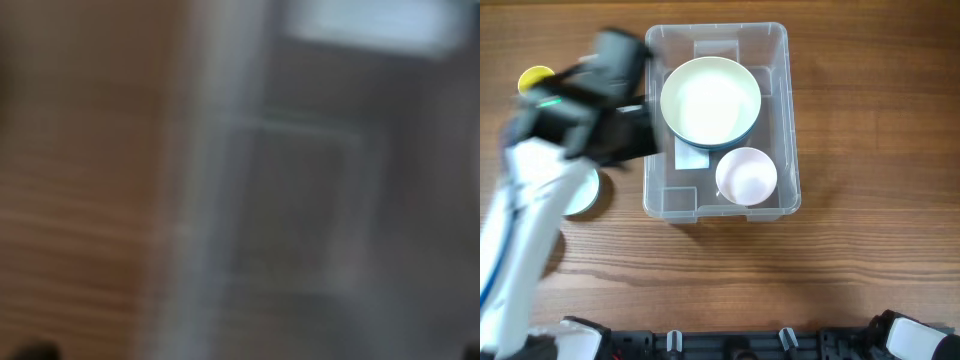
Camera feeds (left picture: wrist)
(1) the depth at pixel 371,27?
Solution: 34.5 cm
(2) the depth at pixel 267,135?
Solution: 35.3 cm
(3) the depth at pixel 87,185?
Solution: 35.5 cm
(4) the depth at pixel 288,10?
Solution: 34.2 cm
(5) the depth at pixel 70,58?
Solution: 34.3 cm
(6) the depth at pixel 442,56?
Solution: 34.9 cm
